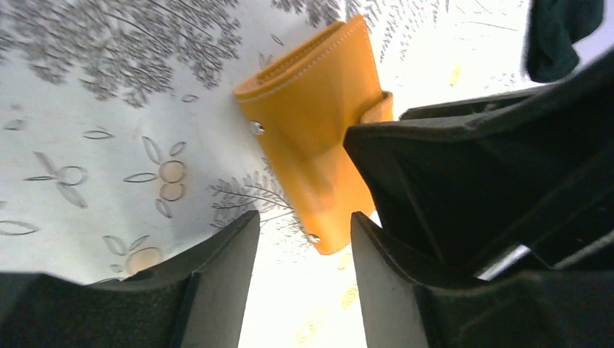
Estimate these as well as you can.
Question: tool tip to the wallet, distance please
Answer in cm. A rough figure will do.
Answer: 6 centimetres

